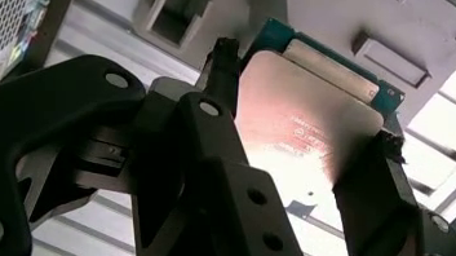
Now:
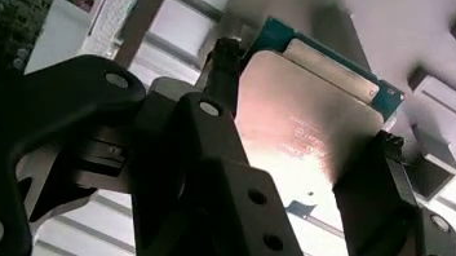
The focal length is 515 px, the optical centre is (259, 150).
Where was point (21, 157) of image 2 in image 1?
on the gripper
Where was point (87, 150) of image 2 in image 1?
on the gripper
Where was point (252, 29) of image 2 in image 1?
out of view
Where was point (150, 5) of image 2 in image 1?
out of view
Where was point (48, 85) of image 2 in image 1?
on the gripper
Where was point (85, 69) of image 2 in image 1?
on the gripper
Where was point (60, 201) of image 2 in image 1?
on the gripper
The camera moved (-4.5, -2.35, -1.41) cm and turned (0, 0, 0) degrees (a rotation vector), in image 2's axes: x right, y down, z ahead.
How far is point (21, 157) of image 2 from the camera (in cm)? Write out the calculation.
In image 1: it moves with the camera, so can't triangulate
Depth ≈ 8.0 cm
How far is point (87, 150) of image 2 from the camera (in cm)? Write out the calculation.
In image 1: it moves with the camera, so can't triangulate
Depth ≈ 10.1 cm
